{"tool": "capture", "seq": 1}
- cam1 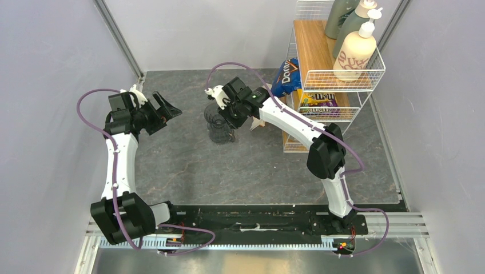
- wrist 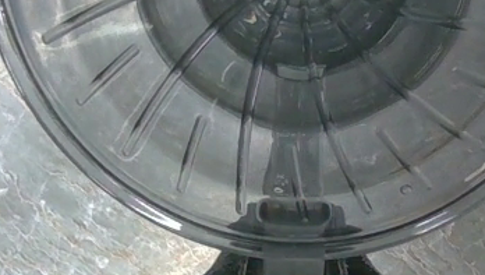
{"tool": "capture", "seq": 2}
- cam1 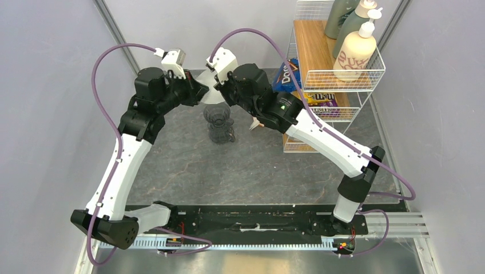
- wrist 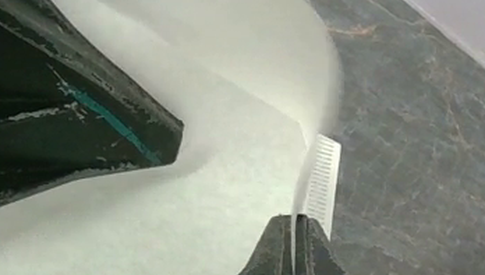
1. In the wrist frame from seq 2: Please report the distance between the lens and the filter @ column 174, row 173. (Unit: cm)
16.5 centimeters.
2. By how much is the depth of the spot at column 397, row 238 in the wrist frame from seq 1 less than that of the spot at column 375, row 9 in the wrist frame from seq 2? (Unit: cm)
56.9 centimeters.
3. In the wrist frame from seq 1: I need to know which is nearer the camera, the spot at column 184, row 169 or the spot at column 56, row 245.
The spot at column 184, row 169.
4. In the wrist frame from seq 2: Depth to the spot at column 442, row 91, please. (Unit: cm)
63.9 centimeters.
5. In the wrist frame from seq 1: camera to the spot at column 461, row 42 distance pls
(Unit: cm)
12.0 centimeters.
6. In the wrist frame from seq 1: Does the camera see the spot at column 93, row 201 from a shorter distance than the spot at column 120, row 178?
Nope.
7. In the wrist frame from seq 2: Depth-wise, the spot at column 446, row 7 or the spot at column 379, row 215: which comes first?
The spot at column 379, row 215.
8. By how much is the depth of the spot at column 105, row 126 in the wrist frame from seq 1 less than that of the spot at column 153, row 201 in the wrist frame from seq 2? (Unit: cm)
5.1 centimeters.
